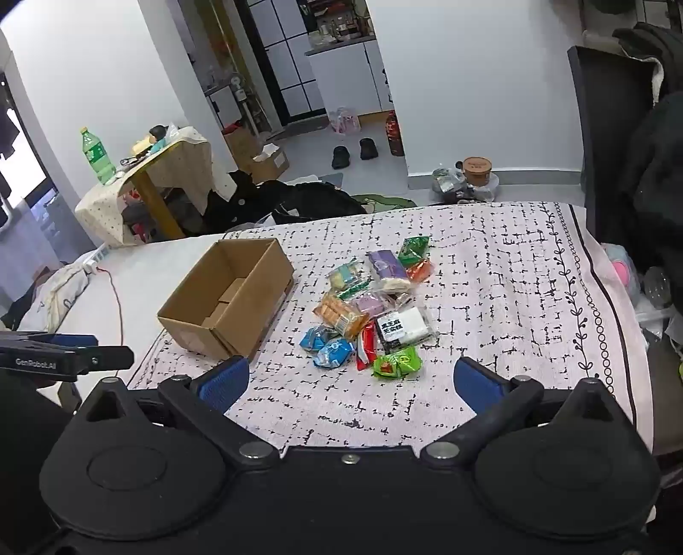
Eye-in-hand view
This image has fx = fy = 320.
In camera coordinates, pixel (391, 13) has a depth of 956 millimeters.
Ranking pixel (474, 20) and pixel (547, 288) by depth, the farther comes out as pixel (474, 20).
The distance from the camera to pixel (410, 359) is 375 millimeters.
